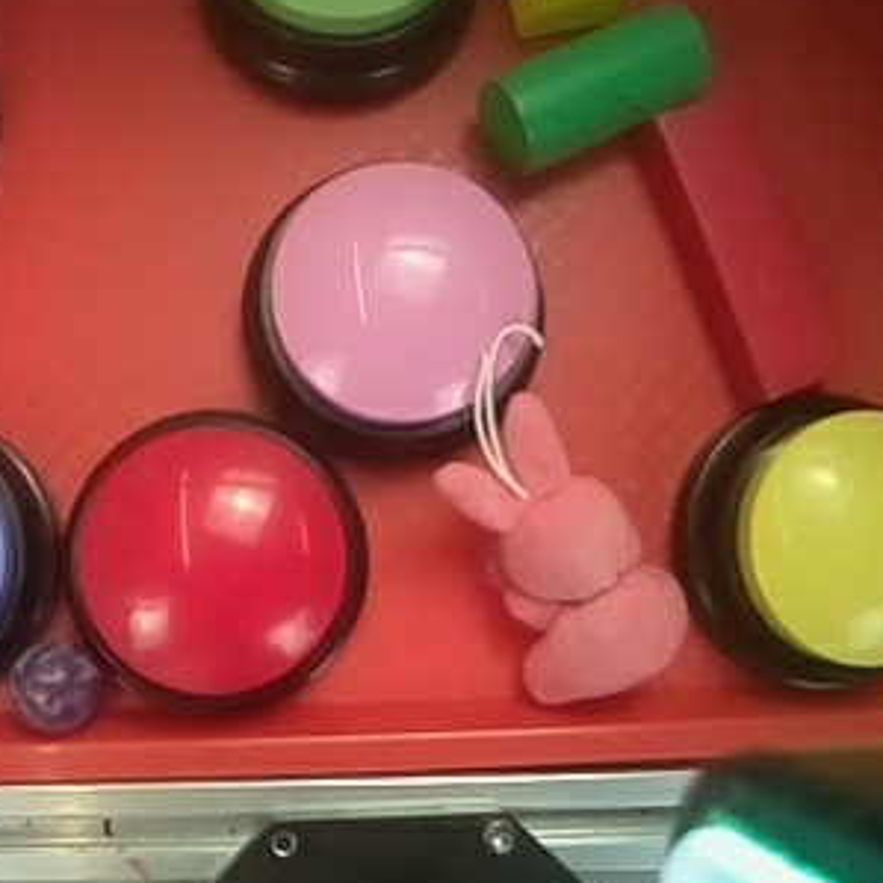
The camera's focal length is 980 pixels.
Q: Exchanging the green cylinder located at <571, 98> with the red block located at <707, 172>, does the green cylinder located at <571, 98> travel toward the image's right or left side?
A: right
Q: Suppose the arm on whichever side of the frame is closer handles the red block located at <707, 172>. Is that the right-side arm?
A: yes
